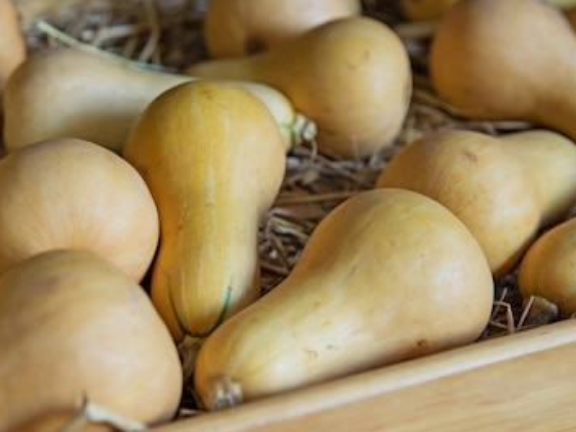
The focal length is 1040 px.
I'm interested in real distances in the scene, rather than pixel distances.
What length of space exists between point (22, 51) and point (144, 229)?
359 mm

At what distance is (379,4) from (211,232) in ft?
2.02

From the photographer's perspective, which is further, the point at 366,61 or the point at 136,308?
the point at 366,61

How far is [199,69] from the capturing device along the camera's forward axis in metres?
0.98

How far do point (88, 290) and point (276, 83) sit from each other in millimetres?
406

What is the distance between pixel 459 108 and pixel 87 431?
0.59m

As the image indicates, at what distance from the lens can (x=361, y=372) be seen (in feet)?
2.12

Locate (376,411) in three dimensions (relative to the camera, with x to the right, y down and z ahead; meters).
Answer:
(0.05, 0.11, 0.60)

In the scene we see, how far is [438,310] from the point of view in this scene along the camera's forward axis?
66 centimetres

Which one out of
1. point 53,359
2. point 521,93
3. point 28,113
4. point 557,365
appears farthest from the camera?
point 521,93

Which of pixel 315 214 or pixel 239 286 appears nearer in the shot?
pixel 239 286

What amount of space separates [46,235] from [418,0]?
649 millimetres

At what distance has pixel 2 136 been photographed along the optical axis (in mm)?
921

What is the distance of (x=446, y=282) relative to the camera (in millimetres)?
664

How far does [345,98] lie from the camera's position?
89 centimetres

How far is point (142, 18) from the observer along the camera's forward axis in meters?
1.14

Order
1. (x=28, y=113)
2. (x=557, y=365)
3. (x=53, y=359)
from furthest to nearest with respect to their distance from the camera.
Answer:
(x=28, y=113)
(x=557, y=365)
(x=53, y=359)

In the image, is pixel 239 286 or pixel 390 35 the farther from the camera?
pixel 390 35

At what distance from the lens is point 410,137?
0.98m

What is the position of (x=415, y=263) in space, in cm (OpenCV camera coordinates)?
(8, 3, 66)

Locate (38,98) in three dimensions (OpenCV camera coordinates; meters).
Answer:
(-0.20, -0.10, 0.83)

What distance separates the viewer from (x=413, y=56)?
1.11 meters

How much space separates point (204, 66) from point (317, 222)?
21 cm
